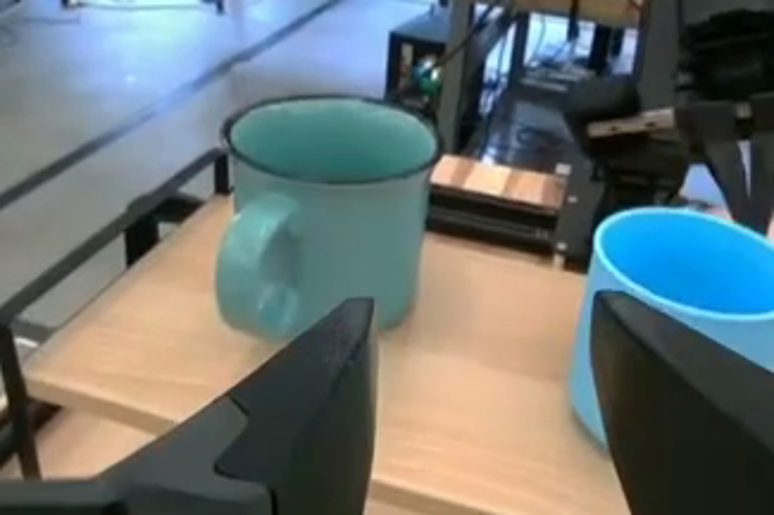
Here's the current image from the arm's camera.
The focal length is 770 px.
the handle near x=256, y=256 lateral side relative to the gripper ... left
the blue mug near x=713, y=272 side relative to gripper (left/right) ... right
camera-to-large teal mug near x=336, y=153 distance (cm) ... 41.8
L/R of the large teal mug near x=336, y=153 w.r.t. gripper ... left
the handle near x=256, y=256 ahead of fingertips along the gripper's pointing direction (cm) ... 21.6
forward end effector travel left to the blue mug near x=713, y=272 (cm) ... 22.3
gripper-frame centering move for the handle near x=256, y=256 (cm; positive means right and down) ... [-7.9, 8.7]
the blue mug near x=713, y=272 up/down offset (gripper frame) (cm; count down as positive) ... 9.8
